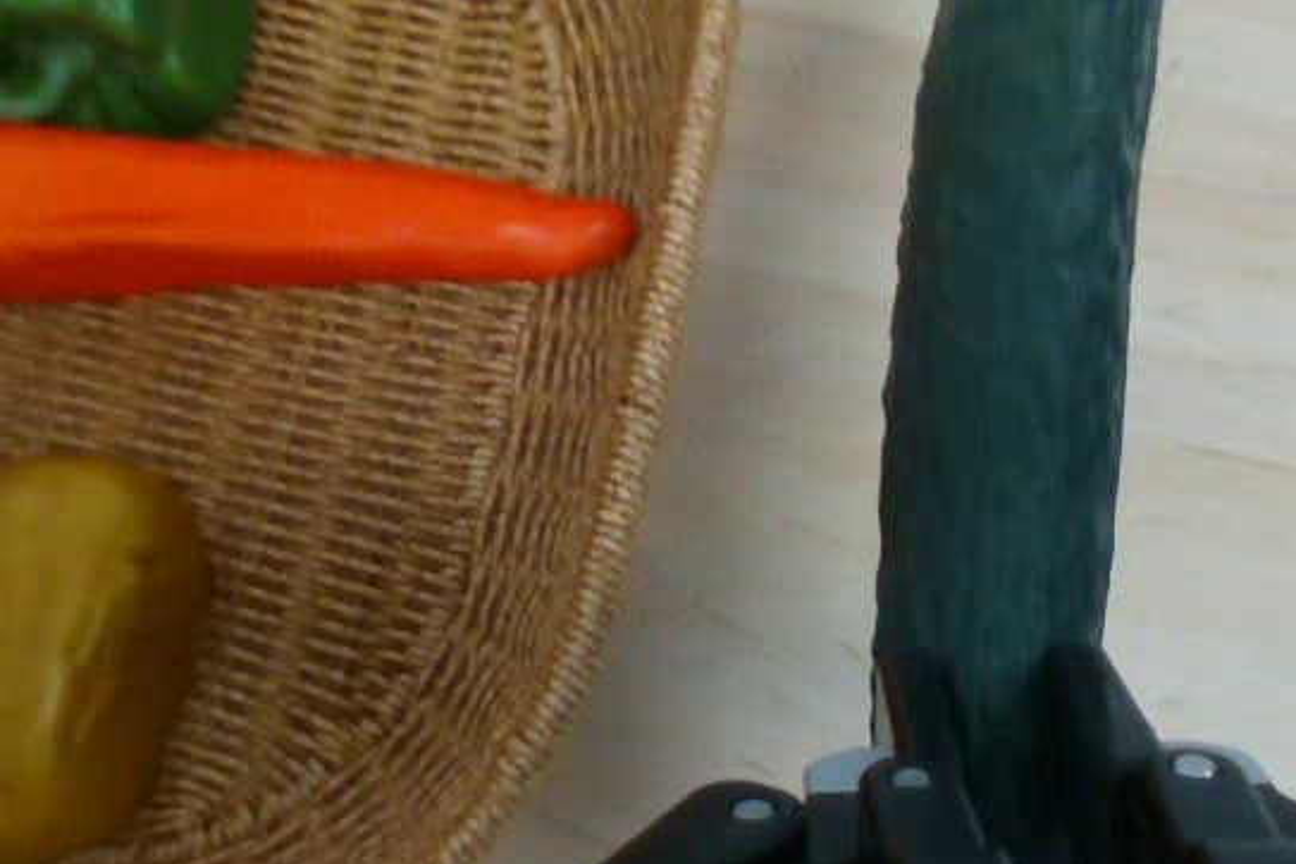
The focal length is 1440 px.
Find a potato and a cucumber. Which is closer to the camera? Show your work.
Potato: at (103, 552), depth ≈ 31.5 cm
Cucumber: at (1015, 258), depth ≈ 19.4 cm
Depths: 19.4 < 31.5
Answer: cucumber
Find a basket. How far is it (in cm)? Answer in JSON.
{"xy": [411, 464], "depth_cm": 36.7}
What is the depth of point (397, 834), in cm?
33.8
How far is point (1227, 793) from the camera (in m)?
0.146
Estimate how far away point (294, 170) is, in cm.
35.1
